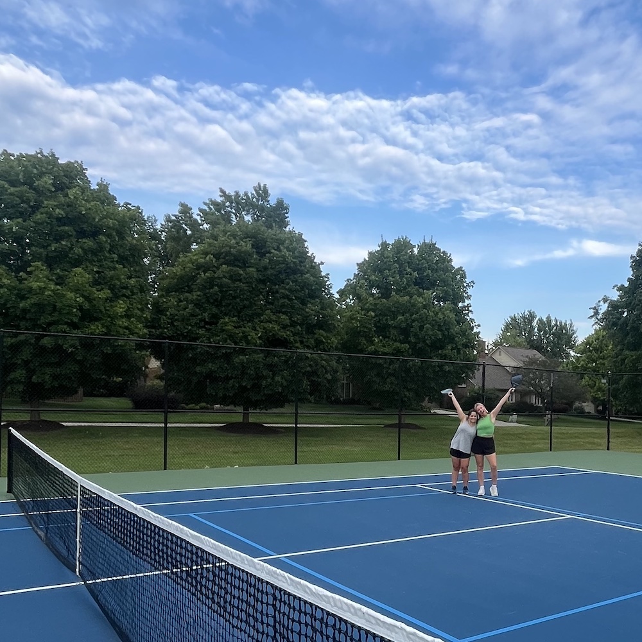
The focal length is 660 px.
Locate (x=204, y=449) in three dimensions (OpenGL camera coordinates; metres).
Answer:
(-3.42, -3.78, -19.25)

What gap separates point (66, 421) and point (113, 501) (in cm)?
1169

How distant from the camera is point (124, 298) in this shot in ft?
70.2

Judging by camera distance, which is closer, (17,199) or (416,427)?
(17,199)

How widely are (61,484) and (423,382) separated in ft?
63.6

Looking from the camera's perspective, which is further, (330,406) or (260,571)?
(330,406)

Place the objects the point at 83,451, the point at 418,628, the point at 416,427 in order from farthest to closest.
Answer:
the point at 416,427 → the point at 83,451 → the point at 418,628

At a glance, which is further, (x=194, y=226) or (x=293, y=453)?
(x=194, y=226)

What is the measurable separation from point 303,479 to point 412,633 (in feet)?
35.3

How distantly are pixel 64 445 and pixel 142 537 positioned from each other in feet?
46.3

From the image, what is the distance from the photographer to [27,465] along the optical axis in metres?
9.78

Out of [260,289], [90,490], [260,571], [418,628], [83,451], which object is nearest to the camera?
[260,571]

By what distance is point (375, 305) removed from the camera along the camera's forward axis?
103 feet

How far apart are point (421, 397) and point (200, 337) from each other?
29.6ft

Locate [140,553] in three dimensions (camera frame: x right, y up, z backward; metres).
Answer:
(-1.42, -1.83, -5.16)

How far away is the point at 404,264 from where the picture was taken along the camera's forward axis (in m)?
34.9

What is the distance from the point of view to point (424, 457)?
18.6 meters

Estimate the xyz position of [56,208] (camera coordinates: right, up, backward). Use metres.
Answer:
(-8.18, 3.46, -20.25)

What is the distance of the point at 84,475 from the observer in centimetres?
1266

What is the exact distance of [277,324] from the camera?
23.1 m

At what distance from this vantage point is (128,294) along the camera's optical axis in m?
21.6

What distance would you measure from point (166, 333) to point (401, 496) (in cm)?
1377

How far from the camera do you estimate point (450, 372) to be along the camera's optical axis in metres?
26.1
